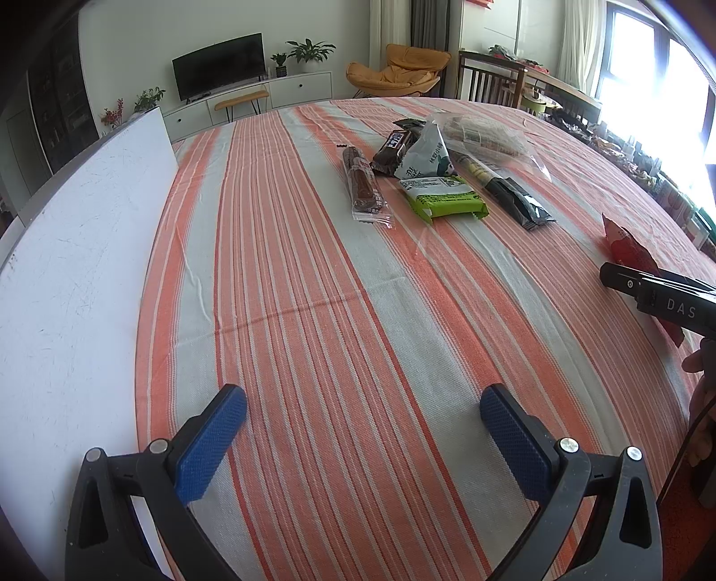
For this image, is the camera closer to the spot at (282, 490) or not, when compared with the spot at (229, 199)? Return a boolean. true
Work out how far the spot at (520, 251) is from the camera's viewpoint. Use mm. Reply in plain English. In camera coordinates, the spot at (520, 251) has a depth of 169 millimeters.
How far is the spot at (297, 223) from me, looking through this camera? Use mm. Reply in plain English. The z-distance from the camera to the spot at (297, 223) is 185 millimeters.
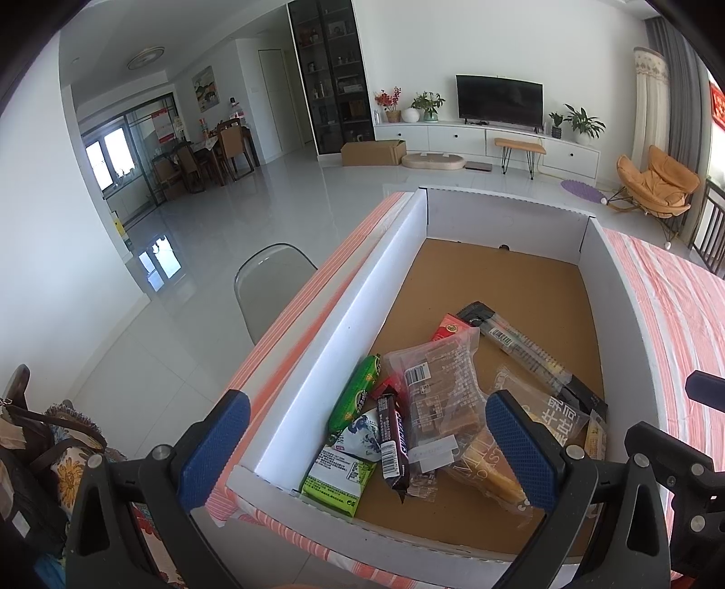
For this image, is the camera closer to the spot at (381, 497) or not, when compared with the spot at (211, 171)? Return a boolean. true
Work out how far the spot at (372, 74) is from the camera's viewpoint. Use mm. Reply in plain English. In camera coordinates, the spot at (372, 74) has a depth of 2154 millimeters.
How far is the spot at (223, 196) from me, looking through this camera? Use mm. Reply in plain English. The z-distance from the camera to the spot at (223, 196) is 2842 millimeters.
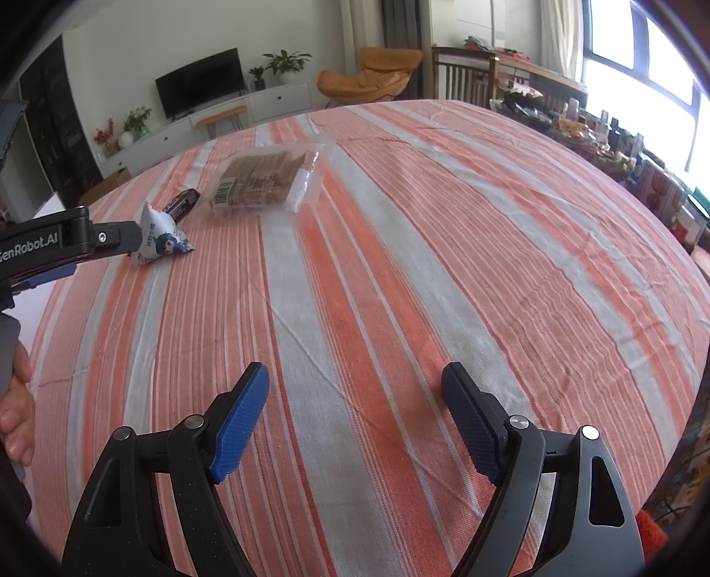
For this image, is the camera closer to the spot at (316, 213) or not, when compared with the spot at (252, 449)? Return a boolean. false
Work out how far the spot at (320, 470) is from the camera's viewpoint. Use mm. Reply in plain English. In camera coordinates, the spot at (320, 470) has a depth of 97 millimeters.
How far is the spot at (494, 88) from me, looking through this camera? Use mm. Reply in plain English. The z-distance from the camera to the spot at (494, 88) is 1225 millimeters.
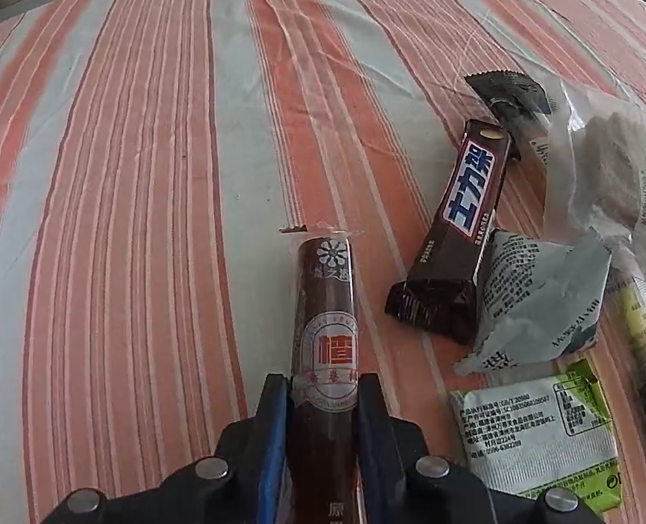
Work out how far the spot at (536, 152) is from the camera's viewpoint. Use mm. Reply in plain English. In camera coordinates, the spot at (536, 152) has a depth of 161 millimeters.
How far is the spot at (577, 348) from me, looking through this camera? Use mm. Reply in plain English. The z-distance from the camera to the spot at (577, 348) is 122 millimeters.
